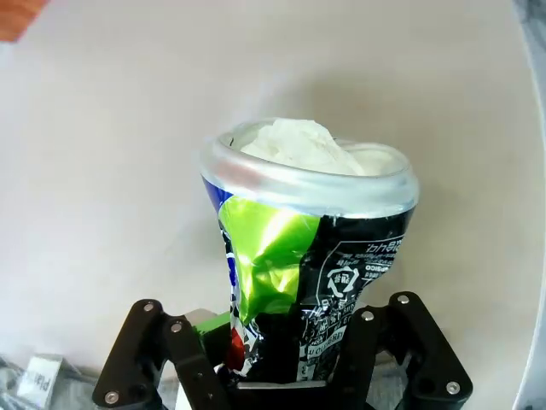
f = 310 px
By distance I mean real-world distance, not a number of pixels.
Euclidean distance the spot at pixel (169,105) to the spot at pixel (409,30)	12.9 centimetres
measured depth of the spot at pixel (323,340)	9.3 centimetres
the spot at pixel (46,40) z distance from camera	15.0 centimetres
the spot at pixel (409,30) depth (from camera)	11.7 centimetres
